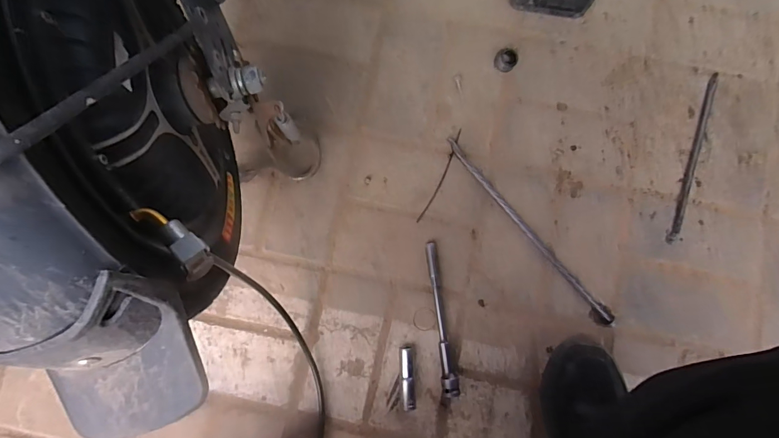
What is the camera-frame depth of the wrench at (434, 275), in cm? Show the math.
Edge pixels: (433, 240), (451, 397)
True span across the line of sight ≈ 21.5 cm
Span in pixels = sqrt((451 - 433)^2 + (397 - 240)^2) = 158 px
Focal length ≈ 400 px
Distance from the camera = focal length * true span / span in pixels = 400 * 21.5 / 158 = 54.4 cm
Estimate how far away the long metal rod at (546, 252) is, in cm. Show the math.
Edge pixels: (452, 138), (609, 325)
True span across the line of sight ≈ 33.9 cm
Span in pixels = sqrt((609 - 452)^2 + (325 - 138)^2) = 244 px
Distance from the camera = focal length * true span / span in pixels = 400 * 33.9 / 244 = 55.6 cm
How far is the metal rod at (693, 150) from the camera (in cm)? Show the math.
Edge pixels: (716, 72), (671, 243)
True span across the line of sight ≈ 25.3 cm
Span in pixels = sqrt((716 - 671)^2 + (243 - 72)^2) = 177 px
Distance from the camera = focal length * true span / span in pixels = 400 * 25.3 / 177 = 57.2 cm
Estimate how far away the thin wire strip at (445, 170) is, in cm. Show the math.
Edge pixels: (461, 129), (418, 222)
True span across the line of sight ≈ 14.5 cm
Span in pixels = sqrt((461 - 418)^2 + (222 - 129)^2) = 102 px
Distance from the camera = focal length * true span / span in pixels = 400 * 14.5 / 102 = 56.9 cm
